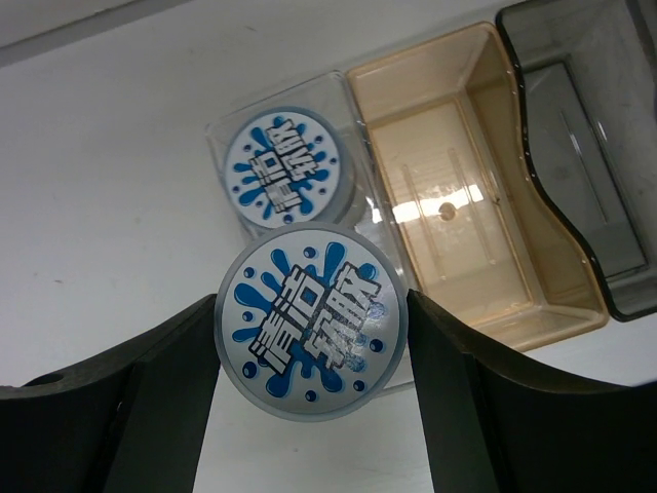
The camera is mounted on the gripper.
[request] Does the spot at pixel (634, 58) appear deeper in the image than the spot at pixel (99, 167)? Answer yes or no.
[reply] no
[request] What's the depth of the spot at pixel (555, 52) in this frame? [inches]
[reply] 10.1
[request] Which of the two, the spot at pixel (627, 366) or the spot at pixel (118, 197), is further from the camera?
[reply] spot at pixel (118, 197)
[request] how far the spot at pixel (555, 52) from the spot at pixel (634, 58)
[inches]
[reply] 1.9
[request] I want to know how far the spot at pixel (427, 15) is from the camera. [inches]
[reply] 10.9
